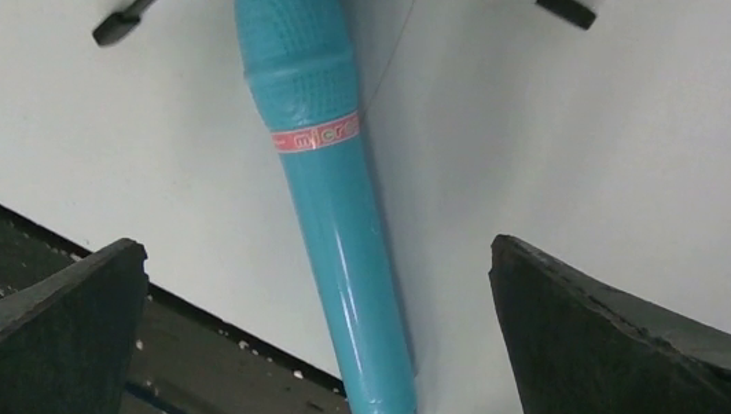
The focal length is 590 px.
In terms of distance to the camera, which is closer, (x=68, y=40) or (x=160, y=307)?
(x=68, y=40)

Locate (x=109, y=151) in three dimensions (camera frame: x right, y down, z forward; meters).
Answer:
(-0.131, -0.028, 0.291)

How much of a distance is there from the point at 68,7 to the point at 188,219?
4.69 inches

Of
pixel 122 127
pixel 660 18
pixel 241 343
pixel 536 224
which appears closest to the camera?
pixel 660 18

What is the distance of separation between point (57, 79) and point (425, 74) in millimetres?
184

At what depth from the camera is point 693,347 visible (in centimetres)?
8.4

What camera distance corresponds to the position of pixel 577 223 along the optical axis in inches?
10.29

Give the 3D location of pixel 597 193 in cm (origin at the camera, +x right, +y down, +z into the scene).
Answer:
(9.7, -0.6, 25.6)

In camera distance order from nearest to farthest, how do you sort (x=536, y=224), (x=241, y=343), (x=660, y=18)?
1. (x=660, y=18)
2. (x=536, y=224)
3. (x=241, y=343)

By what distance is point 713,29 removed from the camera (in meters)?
0.231

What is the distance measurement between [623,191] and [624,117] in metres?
0.031

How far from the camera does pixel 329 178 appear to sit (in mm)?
240

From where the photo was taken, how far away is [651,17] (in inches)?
9.20

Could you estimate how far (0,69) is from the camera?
0.289 m

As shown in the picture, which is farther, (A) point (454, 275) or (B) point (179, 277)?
(B) point (179, 277)

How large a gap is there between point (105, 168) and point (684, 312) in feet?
0.916

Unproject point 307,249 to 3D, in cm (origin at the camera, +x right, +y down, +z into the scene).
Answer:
(-2.6, 1.8, 25.9)

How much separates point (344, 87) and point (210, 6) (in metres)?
0.083

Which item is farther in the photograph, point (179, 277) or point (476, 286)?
point (179, 277)

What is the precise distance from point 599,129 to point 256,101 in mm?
141

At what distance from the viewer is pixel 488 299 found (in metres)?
0.278

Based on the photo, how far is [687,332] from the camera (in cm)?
9.3

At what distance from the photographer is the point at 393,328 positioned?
268 mm
